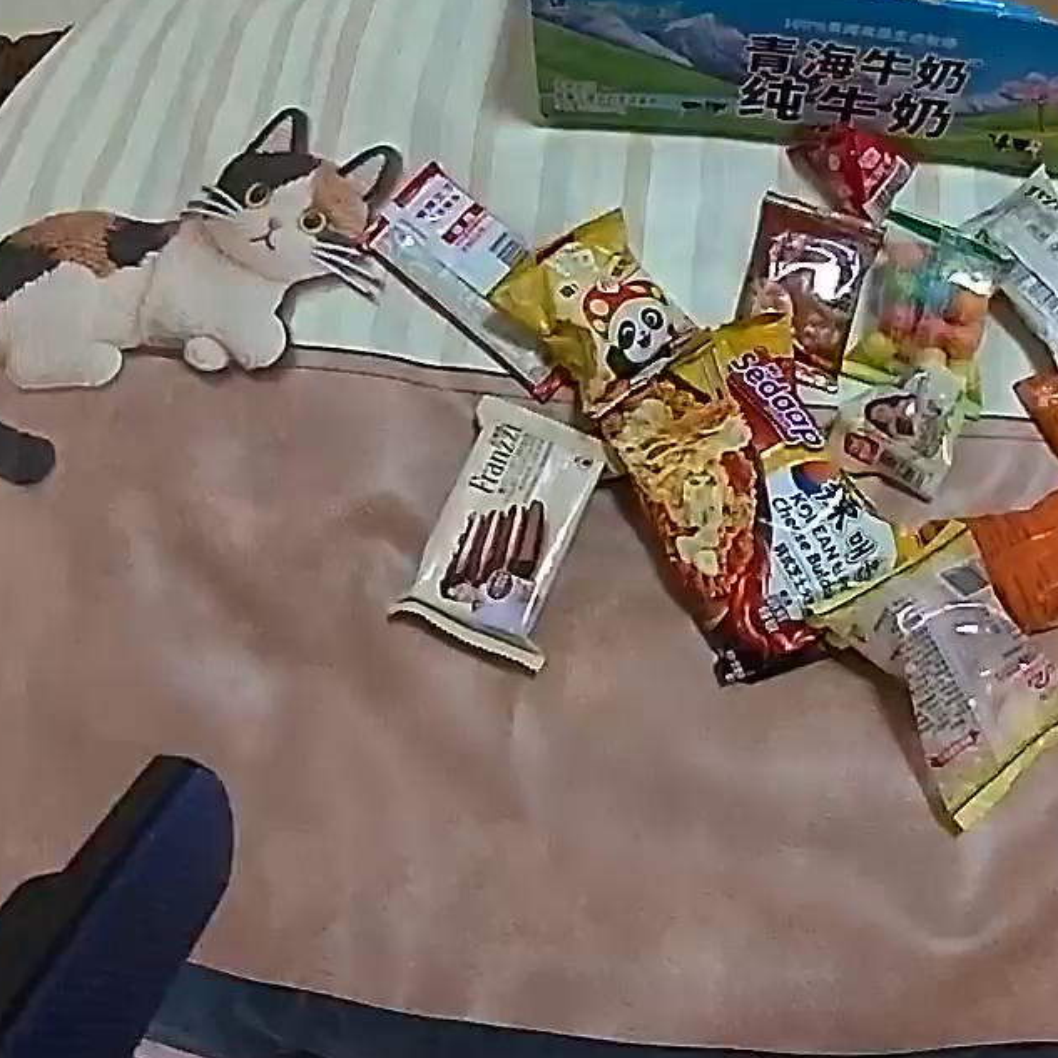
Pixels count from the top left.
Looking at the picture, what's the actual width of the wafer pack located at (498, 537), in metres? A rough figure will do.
0.06
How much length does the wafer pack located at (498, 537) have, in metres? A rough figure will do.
0.12
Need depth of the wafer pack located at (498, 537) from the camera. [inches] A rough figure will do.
18
